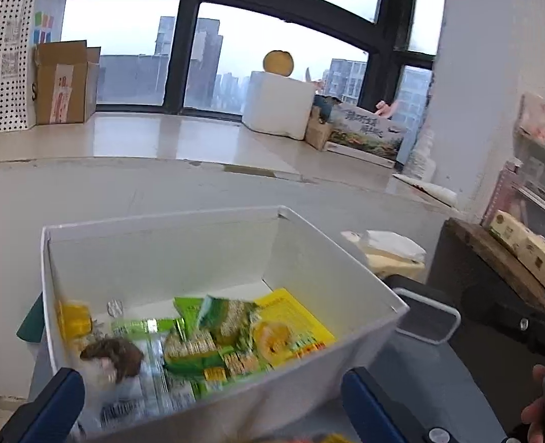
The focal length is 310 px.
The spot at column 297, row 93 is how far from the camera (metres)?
Approximately 0.846 metres
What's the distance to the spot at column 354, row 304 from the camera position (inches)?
Approximately 12.7 inches
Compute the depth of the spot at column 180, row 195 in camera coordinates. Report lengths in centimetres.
Approximately 48.1 centimetres
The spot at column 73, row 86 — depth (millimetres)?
Approximately 580 millimetres
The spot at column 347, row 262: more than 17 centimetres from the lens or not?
Yes
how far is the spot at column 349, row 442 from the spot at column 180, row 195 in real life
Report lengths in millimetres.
Approximately 414 millimetres
